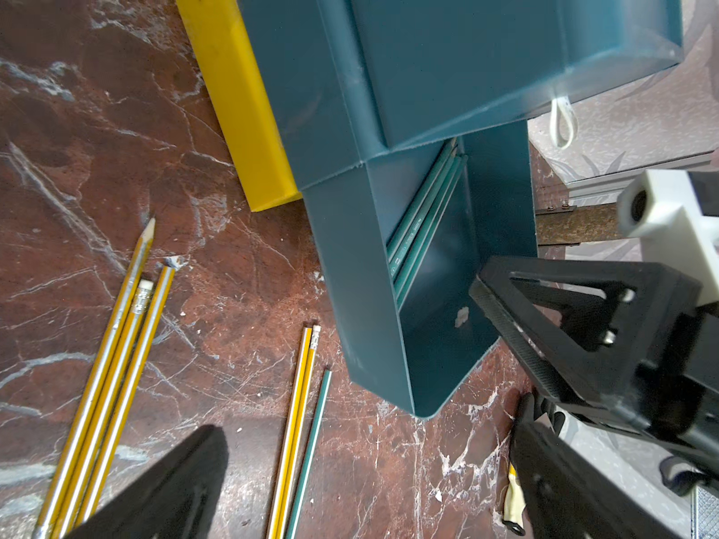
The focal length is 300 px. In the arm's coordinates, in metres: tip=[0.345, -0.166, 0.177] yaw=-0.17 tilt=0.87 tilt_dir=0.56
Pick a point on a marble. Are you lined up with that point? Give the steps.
Marble: at (82, 143)
Spot straight below the gripper: (218, 356)
Error right in the picture ≈ -0.078 m
Error up in the picture ≈ 0.125 m
Picture right, in the arm's axes = (cos(yaw), sin(yaw)) = (cos(-0.17), sin(-0.17)) = (0.986, -0.169)
Picture up, in the arm's axes = (-sin(yaw), cos(yaw)) = (0.169, 0.986)
Move = error right × picture right + error up × picture up = -0.078 × (0.986, -0.169) + 0.125 × (0.169, 0.986) = (-0.056, 0.136) m
Goal = tip + move = (0.345, -0.166) + (-0.056, 0.136) = (0.289, -0.030) m
Length of the move = √((-0.056)² + 0.136²) = 0.147 m
Lined up (within 0.02 m)? 0.147 ≥ 0.02, so no
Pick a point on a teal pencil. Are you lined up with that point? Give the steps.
Teal pencil: at (445, 156)
Spot straight below the gripper: (218, 356)
Error right in the picture ≈ 0.150 m
Error up in the picture ≈ 0.151 m
Picture right, in the arm's axes = (cos(yaw), sin(yaw)) = (cos(-0.17), sin(-0.17)) = (0.986, -0.169)
Picture up, in the arm's axes = (-sin(yaw), cos(yaw)) = (0.169, 0.986)
Move = error right × picture right + error up × picture up = 0.150 × (0.986, -0.169) + 0.151 × (0.169, 0.986) = (0.173, 0.124) m
Goal = tip + move = (0.345, -0.166) + (0.173, 0.124) = (0.518, -0.042) m
Length of the move = √(0.173² + 0.124²) = 0.213 m
Lined up (within 0.02 m)? 0.213 ≥ 0.02, so no
